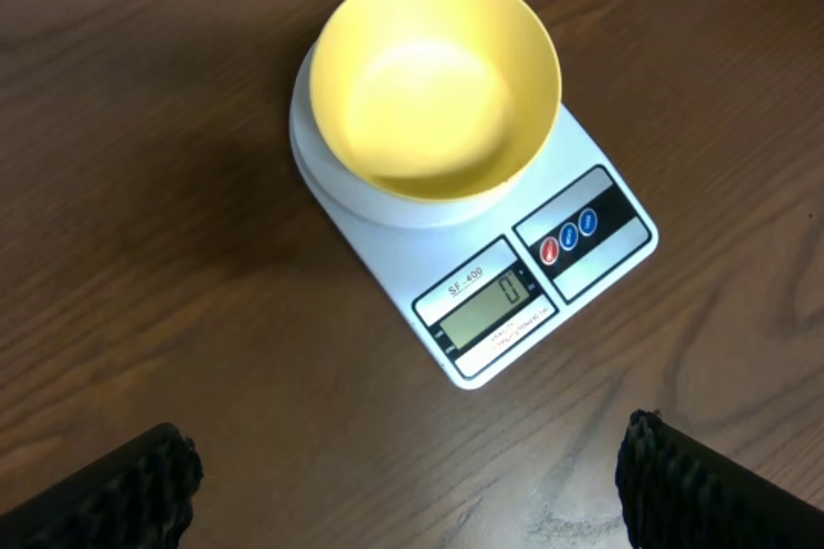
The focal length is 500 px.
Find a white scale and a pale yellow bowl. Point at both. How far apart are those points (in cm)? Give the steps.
White scale: at (487, 276), depth ~ 28.3 cm
Pale yellow bowl: at (437, 73), depth ~ 28.0 cm
Gap in the image plane ~ 11.8 cm
Depth gap = 28.3 - 28.0 = 0.3 cm
Total distance = sqrt(gap in the image plane**2 + depth gap**2) = sqrt(11.8**2 + 0.3**2) = 11.8 cm
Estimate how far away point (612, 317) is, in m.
0.301
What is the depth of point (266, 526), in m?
0.281
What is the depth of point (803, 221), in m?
0.312
